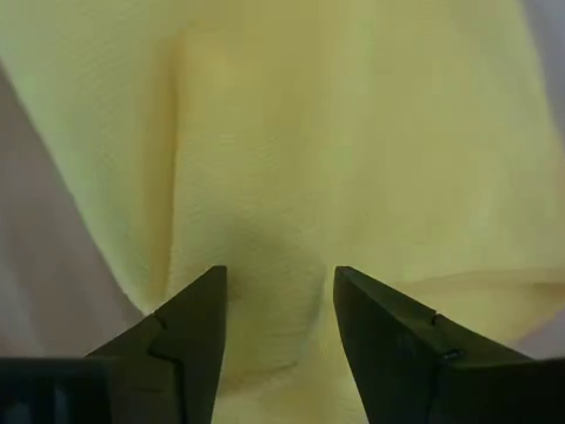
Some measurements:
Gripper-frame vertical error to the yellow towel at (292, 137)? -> up 3.5 centimetres
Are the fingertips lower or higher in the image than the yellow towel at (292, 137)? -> lower
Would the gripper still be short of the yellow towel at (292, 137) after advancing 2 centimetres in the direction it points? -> yes
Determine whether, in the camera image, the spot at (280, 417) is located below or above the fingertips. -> below
